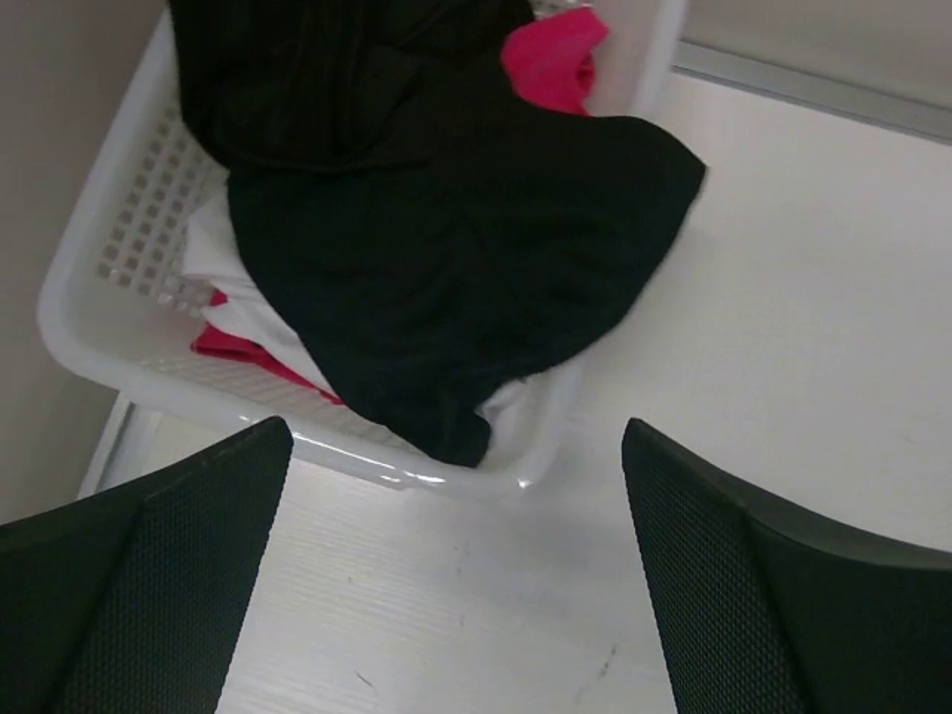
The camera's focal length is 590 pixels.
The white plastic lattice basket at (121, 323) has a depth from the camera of 12.2 inches.
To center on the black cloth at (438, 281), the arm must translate left.
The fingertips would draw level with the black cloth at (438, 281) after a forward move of 5.1 inches.
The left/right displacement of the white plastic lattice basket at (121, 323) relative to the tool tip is 7.3 inches to the left.
